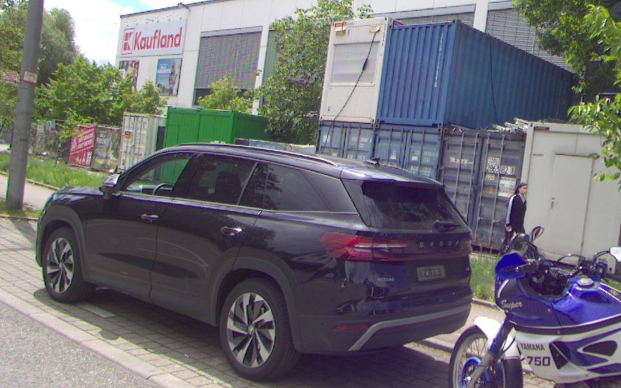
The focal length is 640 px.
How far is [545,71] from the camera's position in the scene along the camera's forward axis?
1778 centimetres

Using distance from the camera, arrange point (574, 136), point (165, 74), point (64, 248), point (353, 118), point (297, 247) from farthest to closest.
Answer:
point (165, 74) → point (353, 118) → point (574, 136) → point (64, 248) → point (297, 247)

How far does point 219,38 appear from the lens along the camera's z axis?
4275 cm

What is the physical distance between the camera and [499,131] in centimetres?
1425

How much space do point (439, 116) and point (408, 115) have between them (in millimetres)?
1054

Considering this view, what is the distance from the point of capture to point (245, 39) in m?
40.4

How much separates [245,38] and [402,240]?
123ft

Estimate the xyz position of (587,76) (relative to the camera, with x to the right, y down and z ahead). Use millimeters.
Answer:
(8632, -3566, 18761)

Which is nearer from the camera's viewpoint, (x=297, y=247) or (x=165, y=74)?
(x=297, y=247)

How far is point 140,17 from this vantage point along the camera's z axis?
171ft

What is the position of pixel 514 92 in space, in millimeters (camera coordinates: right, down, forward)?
(5626, -2718, 16936)

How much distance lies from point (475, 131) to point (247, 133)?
10.5m

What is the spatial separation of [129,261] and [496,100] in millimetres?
12839

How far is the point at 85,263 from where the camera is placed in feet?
21.1

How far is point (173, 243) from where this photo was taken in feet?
17.8

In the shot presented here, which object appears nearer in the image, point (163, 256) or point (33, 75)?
point (163, 256)

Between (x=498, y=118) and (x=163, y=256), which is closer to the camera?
(x=163, y=256)

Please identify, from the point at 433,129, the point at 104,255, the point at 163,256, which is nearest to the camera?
the point at 163,256

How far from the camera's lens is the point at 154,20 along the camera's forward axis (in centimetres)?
5017

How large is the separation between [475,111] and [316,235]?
40.9 ft

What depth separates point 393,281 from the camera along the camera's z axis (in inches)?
171

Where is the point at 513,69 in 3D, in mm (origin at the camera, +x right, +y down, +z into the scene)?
(5538, -3294, 16762)

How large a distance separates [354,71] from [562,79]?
20.8 feet
